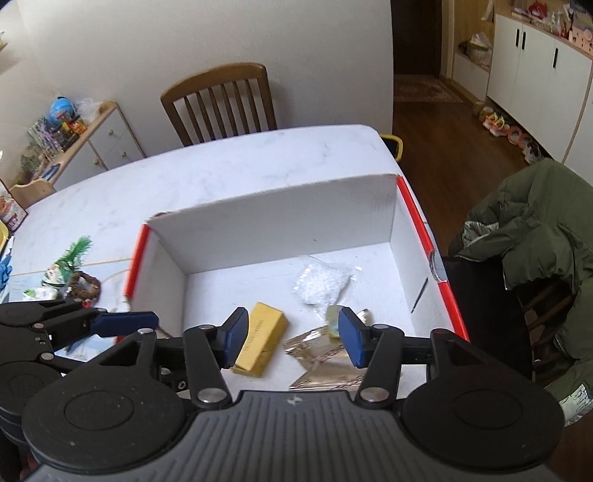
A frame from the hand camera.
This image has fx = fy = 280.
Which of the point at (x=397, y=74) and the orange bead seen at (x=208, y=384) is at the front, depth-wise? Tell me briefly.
I don't see the orange bead anywhere in the frame.

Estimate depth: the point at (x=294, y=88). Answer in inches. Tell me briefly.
The camera is separated from the point at (x=294, y=88) by 42.2 inches.

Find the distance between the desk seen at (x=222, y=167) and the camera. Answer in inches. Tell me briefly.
The desk seen at (x=222, y=167) sits 19.5 inches from the camera.

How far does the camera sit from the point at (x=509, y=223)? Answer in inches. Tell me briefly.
Measured from the camera, the point at (x=509, y=223) is 19.2 inches away.

